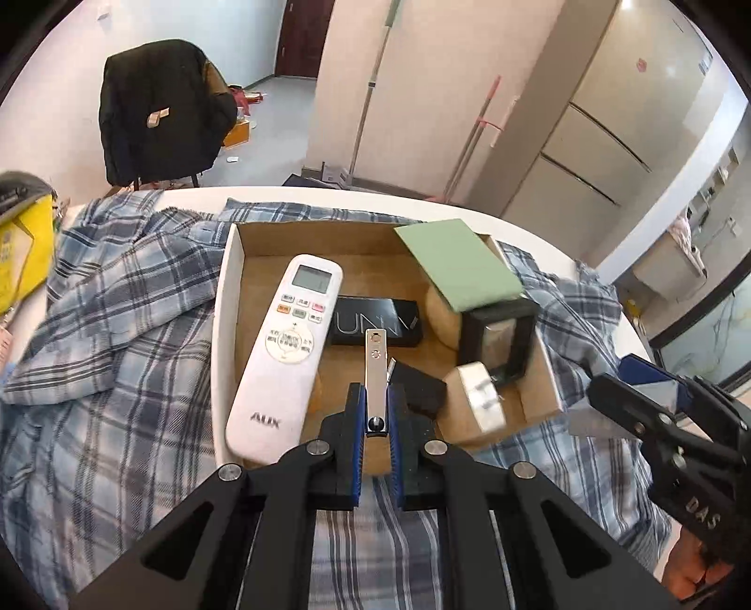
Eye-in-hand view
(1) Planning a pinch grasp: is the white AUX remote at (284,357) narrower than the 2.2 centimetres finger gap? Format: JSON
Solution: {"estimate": false}
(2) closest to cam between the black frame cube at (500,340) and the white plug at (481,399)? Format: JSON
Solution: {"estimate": "white plug"}
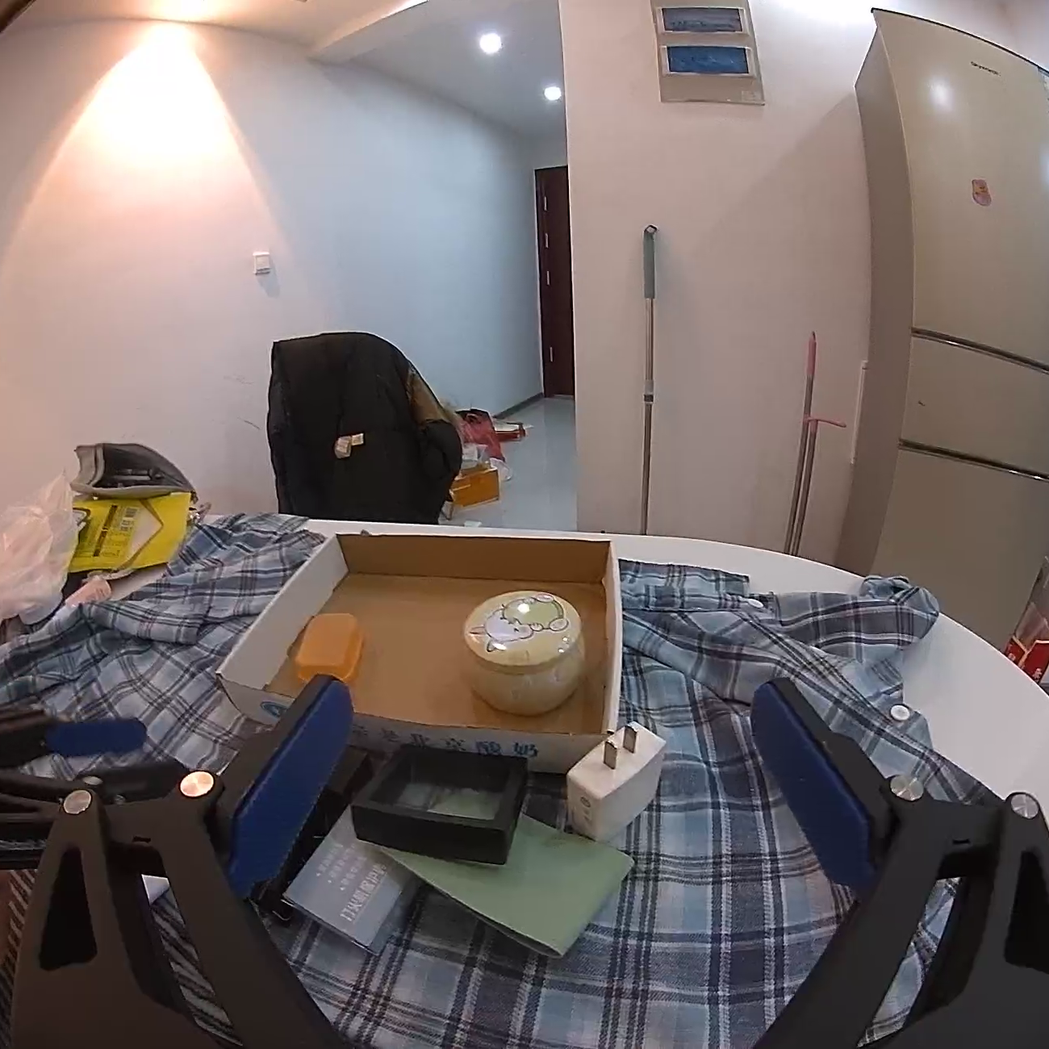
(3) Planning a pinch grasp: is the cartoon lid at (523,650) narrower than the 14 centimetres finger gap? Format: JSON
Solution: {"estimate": true}
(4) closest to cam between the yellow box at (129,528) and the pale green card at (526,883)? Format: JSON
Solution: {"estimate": "pale green card"}
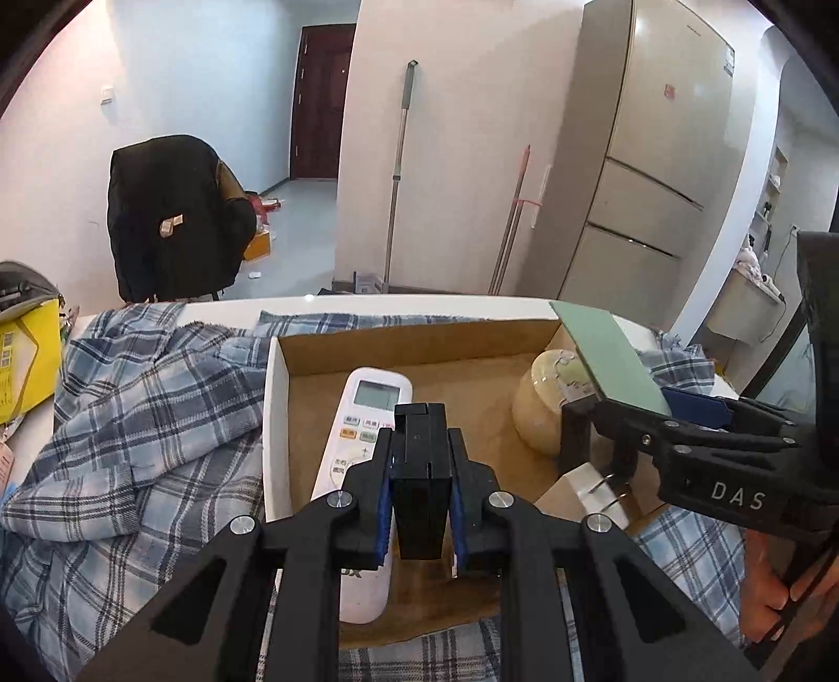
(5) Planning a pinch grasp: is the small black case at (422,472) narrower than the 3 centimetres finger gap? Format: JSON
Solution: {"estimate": true}
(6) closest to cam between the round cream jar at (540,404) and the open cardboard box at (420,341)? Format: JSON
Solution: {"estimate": "round cream jar"}
